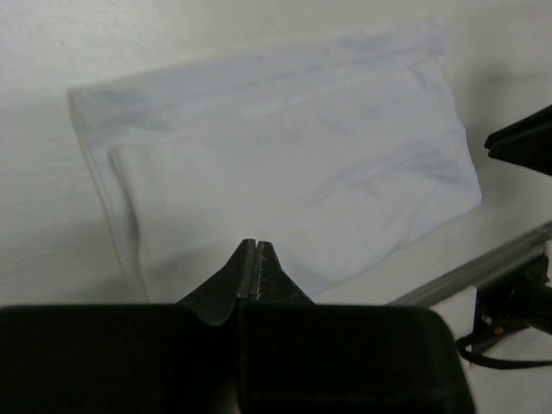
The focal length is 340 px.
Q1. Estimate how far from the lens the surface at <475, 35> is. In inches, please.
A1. Approx. 13.2 inches

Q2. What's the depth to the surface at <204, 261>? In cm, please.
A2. Approx. 23.6 centimetres

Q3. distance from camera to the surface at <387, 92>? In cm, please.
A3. Approx. 29.1 centimetres

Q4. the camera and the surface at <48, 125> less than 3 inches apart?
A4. No

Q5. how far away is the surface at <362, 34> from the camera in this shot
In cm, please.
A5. Approx. 26.5 centimetres

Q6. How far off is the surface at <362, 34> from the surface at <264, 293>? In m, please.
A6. Approx. 0.252 metres

